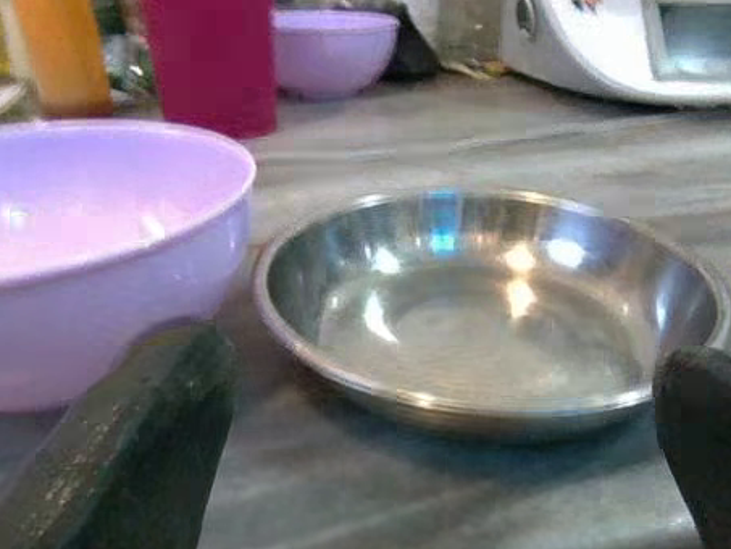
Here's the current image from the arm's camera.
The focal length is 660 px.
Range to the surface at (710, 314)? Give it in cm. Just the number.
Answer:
20.8
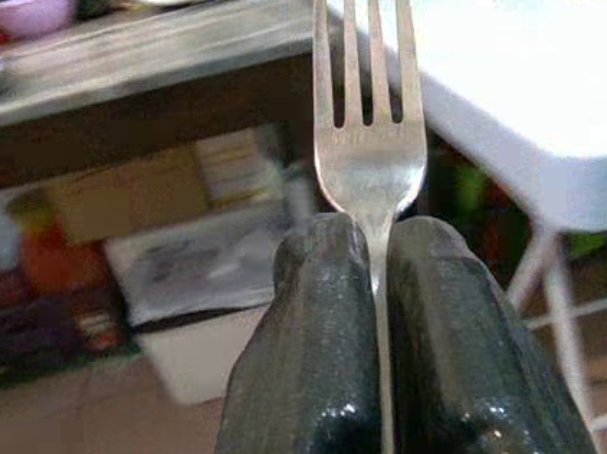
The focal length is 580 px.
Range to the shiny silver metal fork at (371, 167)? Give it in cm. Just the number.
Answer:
11.7
